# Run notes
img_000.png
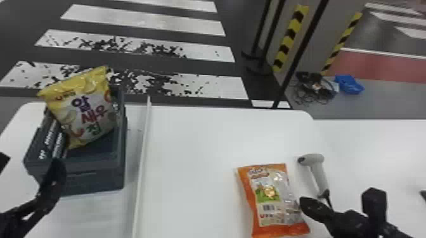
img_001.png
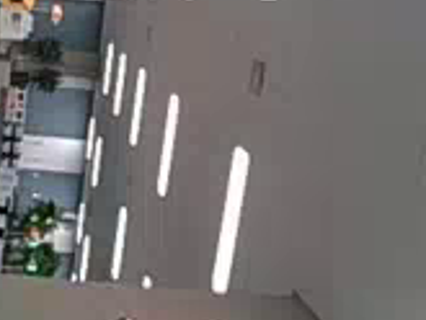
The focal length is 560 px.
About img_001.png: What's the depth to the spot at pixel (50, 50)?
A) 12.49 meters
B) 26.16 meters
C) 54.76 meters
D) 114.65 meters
A)
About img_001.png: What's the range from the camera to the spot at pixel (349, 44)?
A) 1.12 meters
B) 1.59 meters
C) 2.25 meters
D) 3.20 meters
D)
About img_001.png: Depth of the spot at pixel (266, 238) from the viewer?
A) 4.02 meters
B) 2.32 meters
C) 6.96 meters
A)
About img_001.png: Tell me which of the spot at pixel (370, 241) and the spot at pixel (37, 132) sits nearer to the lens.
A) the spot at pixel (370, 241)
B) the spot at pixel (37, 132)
A)
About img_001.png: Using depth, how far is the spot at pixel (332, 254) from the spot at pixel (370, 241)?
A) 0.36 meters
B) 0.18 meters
A)
